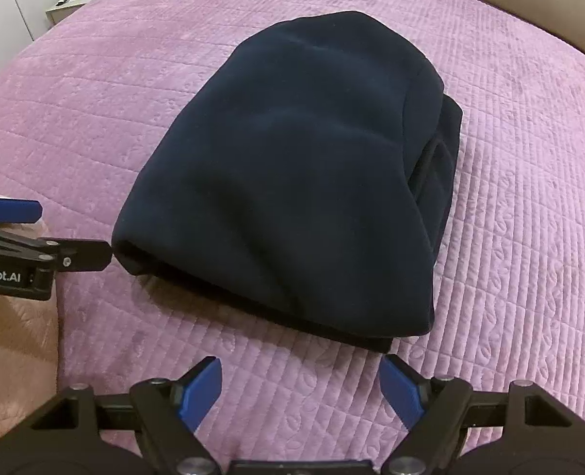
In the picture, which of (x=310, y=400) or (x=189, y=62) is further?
(x=189, y=62)

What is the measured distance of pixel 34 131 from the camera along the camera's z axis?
348 mm

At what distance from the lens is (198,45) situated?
1.374 feet

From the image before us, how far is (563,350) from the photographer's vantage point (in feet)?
0.668

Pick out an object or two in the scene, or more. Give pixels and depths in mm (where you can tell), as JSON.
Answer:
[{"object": "nightstand", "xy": [60, 15]}, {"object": "bedspread", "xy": [541, 226], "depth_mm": 264}]

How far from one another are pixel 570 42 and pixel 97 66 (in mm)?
958

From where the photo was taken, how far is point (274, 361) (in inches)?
8.27

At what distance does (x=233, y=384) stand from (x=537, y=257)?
0.253 metres

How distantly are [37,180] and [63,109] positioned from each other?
126 millimetres

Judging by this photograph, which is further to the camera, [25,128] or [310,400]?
[25,128]

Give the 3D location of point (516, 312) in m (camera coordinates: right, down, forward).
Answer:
(0.163, 0.051, 0.222)

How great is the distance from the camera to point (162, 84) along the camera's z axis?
369 mm

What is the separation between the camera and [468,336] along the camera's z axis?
214 millimetres

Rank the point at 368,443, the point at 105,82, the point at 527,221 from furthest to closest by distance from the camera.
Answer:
the point at 105,82
the point at 527,221
the point at 368,443

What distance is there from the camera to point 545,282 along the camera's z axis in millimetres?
234

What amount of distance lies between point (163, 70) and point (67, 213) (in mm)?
218

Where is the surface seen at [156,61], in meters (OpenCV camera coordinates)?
(-0.174, -0.229, 0.402)

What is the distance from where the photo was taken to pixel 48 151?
0.321m
